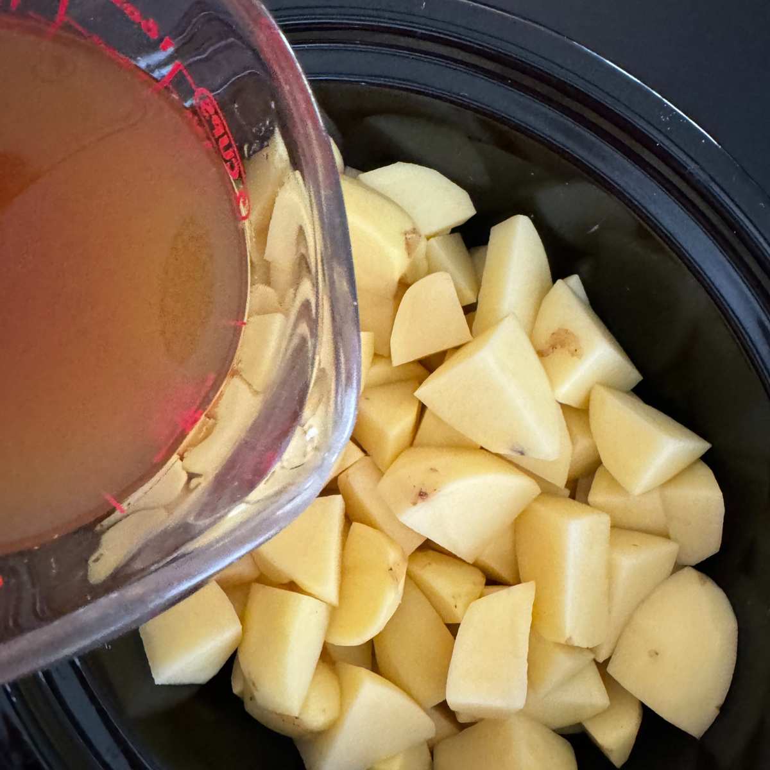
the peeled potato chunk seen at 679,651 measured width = 0.034 m
